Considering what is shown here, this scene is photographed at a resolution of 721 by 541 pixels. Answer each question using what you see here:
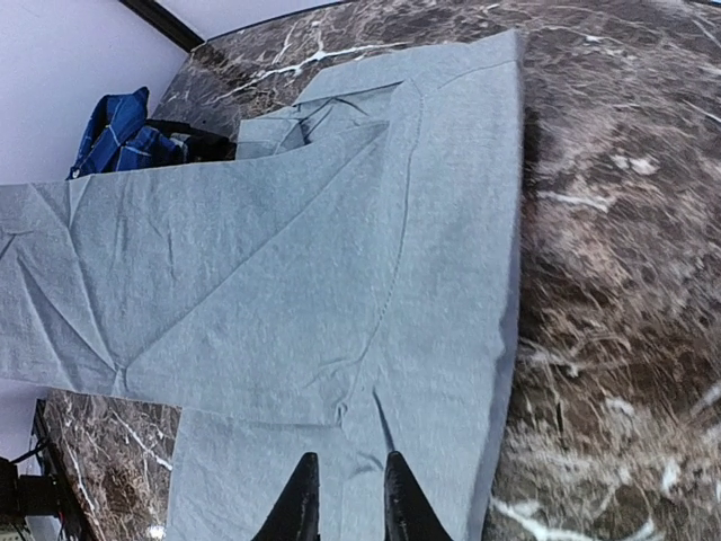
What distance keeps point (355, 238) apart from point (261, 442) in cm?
14.7

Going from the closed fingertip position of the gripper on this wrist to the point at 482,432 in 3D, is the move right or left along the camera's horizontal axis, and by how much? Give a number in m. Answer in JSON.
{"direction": "right", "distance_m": 0.061}

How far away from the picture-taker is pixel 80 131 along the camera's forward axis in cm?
49.8

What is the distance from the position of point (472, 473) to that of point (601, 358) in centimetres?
8.4

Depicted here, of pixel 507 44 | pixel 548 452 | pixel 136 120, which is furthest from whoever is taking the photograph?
pixel 136 120

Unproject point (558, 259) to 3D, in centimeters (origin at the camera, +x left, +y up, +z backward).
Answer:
(-11.0, 0.6, -18.4)

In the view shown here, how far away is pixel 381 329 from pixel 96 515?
0.447 m

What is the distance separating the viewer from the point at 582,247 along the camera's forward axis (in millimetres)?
179

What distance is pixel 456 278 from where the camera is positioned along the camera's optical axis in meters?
0.184

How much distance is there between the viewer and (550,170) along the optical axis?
0.199 m

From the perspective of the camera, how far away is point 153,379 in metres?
0.239

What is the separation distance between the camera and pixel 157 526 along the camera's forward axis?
0.912 ft

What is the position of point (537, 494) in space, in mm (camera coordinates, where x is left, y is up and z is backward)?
(-93, -111, -154)

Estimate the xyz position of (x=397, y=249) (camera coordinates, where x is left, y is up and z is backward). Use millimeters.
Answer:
(-25, 12, -209)

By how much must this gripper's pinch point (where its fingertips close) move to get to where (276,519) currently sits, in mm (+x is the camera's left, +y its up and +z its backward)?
(15, 3, 29)

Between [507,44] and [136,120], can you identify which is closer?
[507,44]

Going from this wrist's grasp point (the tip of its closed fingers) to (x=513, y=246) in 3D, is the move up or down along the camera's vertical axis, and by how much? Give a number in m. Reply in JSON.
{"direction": "up", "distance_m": 0.063}

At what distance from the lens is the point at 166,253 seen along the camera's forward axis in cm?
24.6

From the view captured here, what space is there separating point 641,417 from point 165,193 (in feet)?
1.039

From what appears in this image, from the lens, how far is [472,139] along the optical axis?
192 millimetres

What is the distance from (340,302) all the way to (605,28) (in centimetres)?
27.2

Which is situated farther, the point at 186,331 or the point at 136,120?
the point at 136,120

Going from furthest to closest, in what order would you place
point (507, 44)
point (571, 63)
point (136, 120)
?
1. point (136, 120)
2. point (571, 63)
3. point (507, 44)

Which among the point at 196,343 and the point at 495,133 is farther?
the point at 196,343

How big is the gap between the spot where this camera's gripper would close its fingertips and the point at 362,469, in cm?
11.1

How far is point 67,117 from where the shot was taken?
473mm

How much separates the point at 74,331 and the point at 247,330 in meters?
0.135
